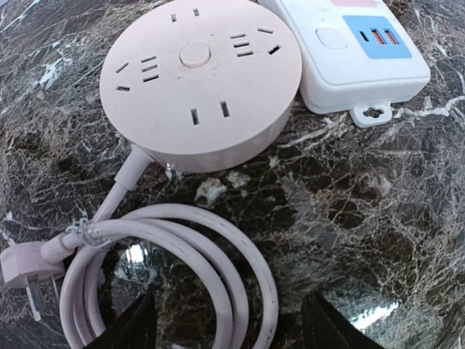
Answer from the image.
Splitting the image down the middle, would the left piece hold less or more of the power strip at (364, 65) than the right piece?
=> less
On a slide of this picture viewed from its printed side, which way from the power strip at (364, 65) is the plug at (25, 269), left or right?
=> left
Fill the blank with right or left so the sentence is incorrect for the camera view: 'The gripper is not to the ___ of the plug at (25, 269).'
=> right
